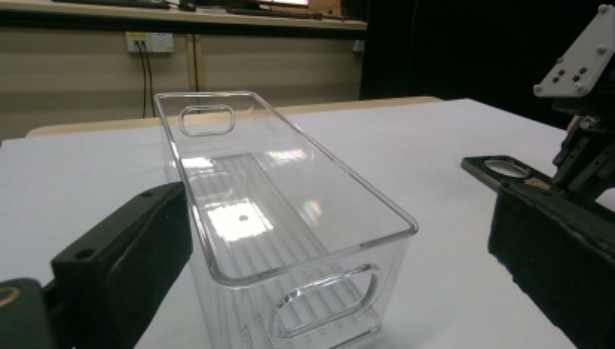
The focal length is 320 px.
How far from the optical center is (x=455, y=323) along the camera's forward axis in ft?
0.647

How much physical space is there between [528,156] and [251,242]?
1.351 feet

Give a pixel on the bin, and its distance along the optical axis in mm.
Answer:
(290, 219), 275 mm

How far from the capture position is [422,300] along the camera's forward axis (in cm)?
21.1

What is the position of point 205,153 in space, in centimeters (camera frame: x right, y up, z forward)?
(-11.2, 2.3, 35.5)

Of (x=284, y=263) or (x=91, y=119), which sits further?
(x=91, y=119)

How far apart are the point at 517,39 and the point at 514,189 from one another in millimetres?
1456

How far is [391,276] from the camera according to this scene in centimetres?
16.8

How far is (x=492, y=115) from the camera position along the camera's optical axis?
61.9 cm

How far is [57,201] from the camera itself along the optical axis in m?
0.275

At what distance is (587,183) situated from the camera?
0.858 ft

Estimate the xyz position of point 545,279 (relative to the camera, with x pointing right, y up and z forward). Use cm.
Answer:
(5.6, -2.5, 7.5)

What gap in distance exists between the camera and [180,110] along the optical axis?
32.3 cm

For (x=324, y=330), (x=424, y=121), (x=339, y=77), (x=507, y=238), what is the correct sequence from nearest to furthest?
(x=507, y=238)
(x=324, y=330)
(x=424, y=121)
(x=339, y=77)

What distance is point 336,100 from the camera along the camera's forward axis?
2.074 m

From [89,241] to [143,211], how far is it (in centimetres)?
1.3

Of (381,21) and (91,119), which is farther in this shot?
(381,21)

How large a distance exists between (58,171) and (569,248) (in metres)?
0.393
